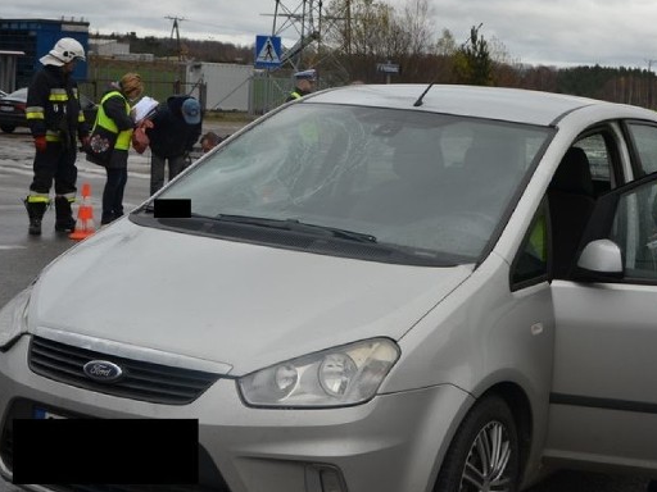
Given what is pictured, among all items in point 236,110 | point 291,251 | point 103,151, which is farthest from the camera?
point 236,110

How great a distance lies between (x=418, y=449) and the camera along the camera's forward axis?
353 centimetres

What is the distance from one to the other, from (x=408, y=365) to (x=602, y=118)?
1.88 metres

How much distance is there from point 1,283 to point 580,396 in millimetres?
6194

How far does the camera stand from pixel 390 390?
3.46m

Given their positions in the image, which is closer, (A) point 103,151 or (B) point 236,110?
(A) point 103,151

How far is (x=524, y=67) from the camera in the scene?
2524 inches

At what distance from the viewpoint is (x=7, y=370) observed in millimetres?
3767

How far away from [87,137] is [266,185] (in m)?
8.37

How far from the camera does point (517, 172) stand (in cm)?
443

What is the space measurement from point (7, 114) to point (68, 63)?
2324cm

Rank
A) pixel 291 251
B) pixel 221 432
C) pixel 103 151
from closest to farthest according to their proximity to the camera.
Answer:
pixel 221 432
pixel 291 251
pixel 103 151

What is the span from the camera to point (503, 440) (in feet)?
13.0

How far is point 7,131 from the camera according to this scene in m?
34.7

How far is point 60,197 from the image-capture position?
12.6 m

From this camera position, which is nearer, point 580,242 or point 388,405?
point 388,405

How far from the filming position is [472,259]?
4.03 m

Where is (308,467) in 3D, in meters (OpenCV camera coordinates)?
(-0.05, 0.62, 3.41)

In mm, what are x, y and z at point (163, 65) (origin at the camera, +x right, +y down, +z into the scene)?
(-9129, -9994, 67152)

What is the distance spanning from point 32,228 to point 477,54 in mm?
36914

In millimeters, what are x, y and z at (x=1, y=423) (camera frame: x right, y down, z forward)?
(-1003, 546, 3785)

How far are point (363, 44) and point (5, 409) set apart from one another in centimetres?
4318

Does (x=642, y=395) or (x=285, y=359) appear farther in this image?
(x=642, y=395)
